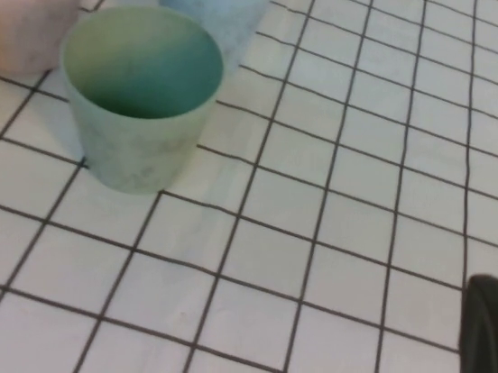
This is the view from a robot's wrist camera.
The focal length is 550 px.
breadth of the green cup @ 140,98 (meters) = 0.074
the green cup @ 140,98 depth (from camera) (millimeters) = 324
